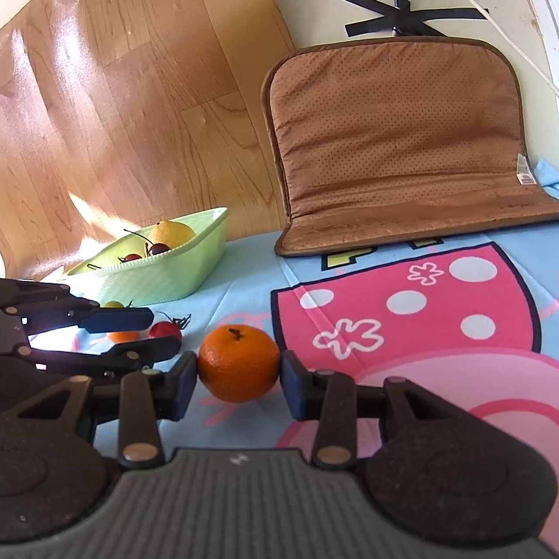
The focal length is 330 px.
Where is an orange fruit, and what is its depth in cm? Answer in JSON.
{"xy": [238, 356], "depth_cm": 13.1}
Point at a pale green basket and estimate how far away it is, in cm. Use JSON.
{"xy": [165, 277], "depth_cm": 30.9}
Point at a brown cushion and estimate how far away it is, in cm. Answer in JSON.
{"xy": [394, 138], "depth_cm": 36.4}
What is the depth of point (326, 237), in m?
0.32
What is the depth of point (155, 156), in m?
0.47
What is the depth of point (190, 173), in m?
0.48
